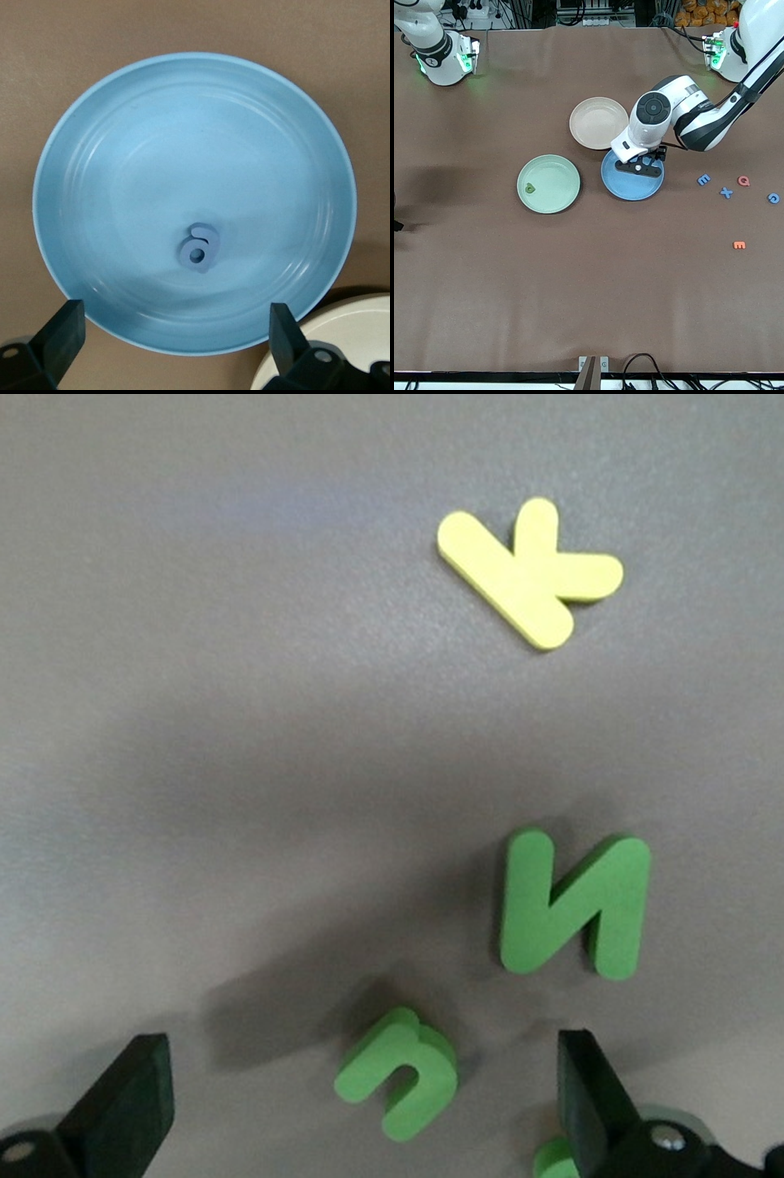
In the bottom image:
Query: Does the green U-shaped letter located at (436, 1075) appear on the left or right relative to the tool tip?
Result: Measured against the claw, the green U-shaped letter located at (436, 1075) lies right.
